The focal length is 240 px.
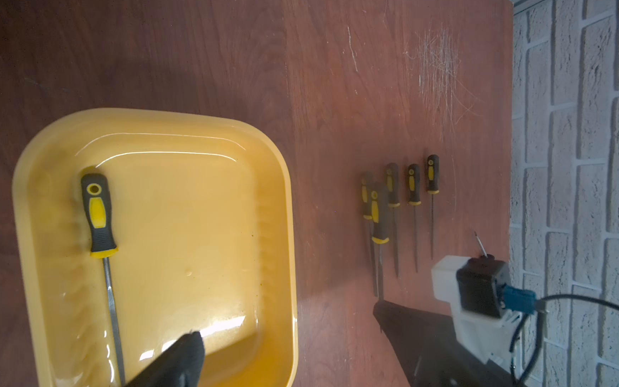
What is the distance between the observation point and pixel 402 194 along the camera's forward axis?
38.2 centimetres

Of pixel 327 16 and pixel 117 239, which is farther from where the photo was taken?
pixel 327 16

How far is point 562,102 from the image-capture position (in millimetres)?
525

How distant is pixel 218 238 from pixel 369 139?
9.25 inches

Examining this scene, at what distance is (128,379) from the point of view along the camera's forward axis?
20.9 cm

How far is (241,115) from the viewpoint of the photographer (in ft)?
0.842

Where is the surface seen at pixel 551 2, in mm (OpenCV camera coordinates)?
(537, -396, 525)

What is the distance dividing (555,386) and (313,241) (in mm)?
786

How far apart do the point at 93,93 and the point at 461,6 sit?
58.1cm

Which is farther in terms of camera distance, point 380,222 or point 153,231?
point 380,222

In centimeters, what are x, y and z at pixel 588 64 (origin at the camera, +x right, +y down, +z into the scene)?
(58.2, -25.1, 48.7)

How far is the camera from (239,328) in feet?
0.843

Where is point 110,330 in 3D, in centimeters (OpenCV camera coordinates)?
(-16.8, 10.8, 20.2)

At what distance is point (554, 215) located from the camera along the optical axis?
1.801ft

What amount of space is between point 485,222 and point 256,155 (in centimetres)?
54.1

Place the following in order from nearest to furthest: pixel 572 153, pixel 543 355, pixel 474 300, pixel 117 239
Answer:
pixel 474 300, pixel 117 239, pixel 572 153, pixel 543 355

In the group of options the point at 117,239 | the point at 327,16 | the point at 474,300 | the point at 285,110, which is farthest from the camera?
the point at 327,16

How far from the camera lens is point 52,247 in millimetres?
159

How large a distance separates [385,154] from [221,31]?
251 millimetres

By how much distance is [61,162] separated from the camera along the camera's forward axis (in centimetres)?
16.2

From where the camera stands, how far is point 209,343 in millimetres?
242

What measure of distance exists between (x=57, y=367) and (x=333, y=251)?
0.842 ft

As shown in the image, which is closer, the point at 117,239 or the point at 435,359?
the point at 435,359
